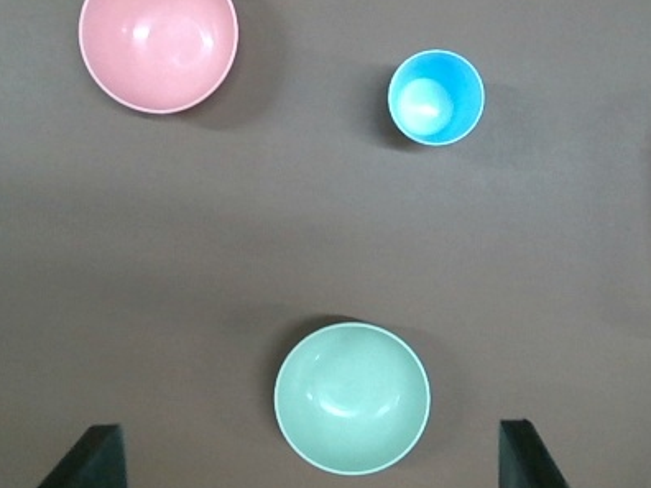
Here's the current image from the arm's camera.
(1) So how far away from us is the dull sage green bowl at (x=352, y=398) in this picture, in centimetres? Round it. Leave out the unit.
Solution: 61
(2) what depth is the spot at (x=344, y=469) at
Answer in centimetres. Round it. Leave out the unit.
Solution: 58
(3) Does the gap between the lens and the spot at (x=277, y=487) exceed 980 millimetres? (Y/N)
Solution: N.
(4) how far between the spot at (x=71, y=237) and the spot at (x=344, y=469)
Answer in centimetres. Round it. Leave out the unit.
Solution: 33
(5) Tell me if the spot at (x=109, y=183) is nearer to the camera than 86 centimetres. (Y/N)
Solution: Y.
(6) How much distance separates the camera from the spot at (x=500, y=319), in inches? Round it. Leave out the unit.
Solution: 23
